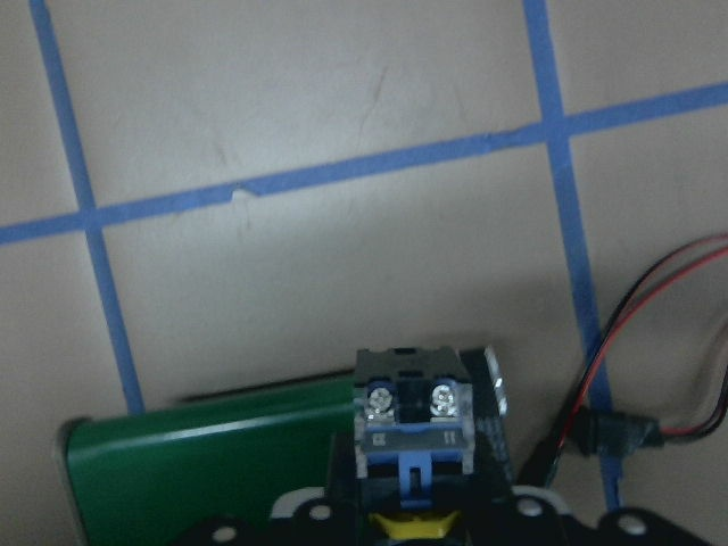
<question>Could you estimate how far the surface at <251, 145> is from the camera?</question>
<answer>26.2 centimetres</answer>
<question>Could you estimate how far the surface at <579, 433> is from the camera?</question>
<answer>25.1 centimetres</answer>
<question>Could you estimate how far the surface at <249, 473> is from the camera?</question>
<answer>20.5 centimetres</answer>
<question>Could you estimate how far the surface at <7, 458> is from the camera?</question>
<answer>30.0 centimetres</answer>
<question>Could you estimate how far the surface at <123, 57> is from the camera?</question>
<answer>26.5 centimetres</answer>
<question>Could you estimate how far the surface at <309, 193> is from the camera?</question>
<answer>26.1 centimetres</answer>
